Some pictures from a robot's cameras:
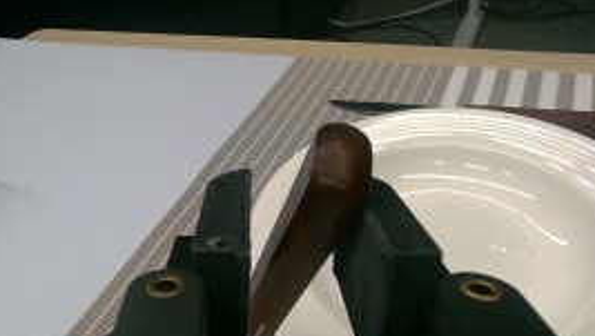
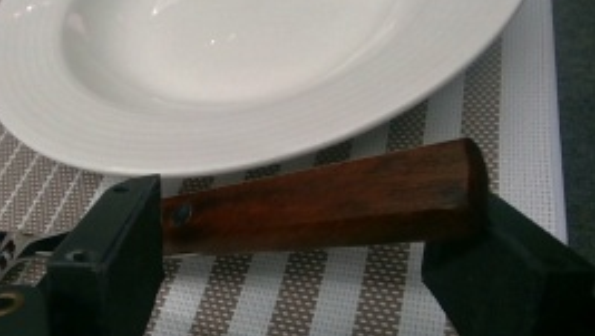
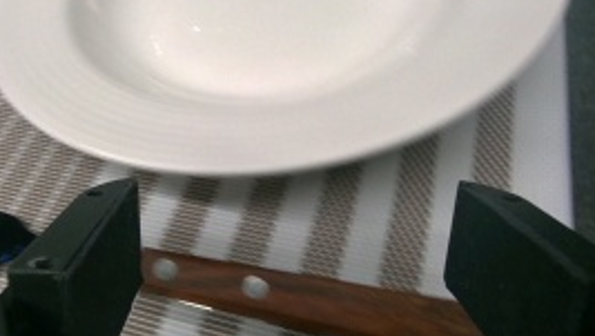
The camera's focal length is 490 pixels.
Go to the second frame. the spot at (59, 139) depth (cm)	14.7
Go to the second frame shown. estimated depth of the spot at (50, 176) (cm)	18.5
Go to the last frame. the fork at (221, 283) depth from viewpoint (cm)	13.6
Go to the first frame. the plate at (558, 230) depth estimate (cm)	27.8
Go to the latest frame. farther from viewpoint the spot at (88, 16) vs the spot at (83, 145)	spot at (88, 16)
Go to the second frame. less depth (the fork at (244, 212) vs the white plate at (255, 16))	fork
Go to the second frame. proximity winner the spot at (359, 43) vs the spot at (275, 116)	spot at (275, 116)
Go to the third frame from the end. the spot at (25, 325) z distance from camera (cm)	28.0
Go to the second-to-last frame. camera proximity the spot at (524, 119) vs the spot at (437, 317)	spot at (437, 317)
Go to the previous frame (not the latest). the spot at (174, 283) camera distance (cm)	14.9
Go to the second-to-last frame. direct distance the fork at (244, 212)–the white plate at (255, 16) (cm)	14.0
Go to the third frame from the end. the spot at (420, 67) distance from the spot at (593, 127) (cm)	15.2
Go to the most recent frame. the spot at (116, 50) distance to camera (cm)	18.6
